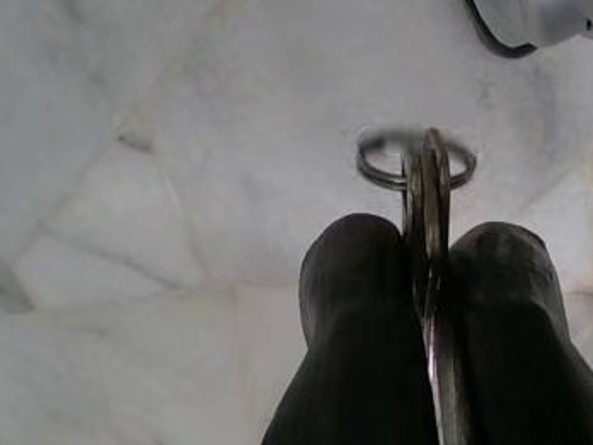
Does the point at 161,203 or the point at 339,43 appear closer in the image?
the point at 339,43

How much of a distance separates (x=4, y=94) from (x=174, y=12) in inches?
7.36

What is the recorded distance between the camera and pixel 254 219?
0.64 meters

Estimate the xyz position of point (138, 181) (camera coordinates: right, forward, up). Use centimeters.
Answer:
(-14.4, 65.6, 3.7)

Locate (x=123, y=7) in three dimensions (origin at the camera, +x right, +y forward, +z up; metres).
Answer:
(-0.146, 0.609, 0.183)

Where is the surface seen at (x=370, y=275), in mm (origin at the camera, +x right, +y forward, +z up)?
(9, 85, -7)

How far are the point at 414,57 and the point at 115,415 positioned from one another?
20.16 inches

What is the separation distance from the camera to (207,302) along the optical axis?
697 mm

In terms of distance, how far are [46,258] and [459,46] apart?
45.2 centimetres

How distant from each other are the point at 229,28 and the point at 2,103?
235mm

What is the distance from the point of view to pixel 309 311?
0.288 feet

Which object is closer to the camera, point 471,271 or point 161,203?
point 471,271

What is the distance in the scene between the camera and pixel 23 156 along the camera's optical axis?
0.69m

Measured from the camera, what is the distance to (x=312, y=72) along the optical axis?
0.58m

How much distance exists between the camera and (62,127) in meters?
0.67

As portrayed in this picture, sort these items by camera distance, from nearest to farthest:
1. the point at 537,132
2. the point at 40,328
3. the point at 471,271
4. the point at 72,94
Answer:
the point at 471,271
the point at 537,132
the point at 72,94
the point at 40,328

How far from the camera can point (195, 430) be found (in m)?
0.77

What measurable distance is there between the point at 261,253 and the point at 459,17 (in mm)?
277

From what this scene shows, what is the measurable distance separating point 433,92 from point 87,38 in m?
0.31

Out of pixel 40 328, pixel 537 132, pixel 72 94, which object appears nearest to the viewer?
pixel 537 132

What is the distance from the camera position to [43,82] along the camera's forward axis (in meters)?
0.65

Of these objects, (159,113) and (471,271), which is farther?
(159,113)

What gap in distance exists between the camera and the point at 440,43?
560mm
